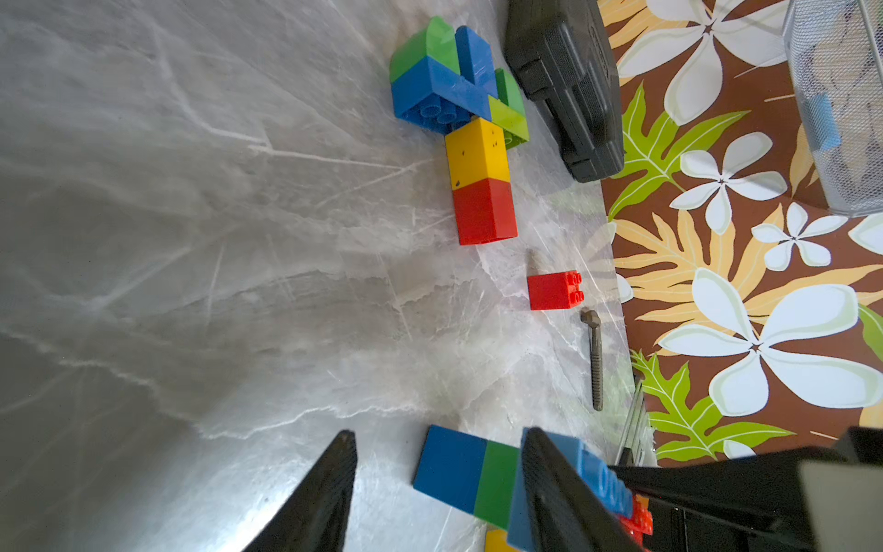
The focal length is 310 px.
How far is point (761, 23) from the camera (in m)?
0.469
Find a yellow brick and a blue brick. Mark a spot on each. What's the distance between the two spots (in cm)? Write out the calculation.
Yellow brick: at (476, 142), depth ≈ 21.1 cm
Blue brick: at (452, 461), depth ≈ 16.4 cm
Difference in the image plane ≈ 17.7 cm
Depth difference = 21.1 − 16.4 = 4.7 cm
Straight-line distance = √(difference in the image plane² + depth difference²) = √(17.7² + 4.7²) = 18.3 cm
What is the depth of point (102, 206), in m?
0.093
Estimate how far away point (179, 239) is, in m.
0.106
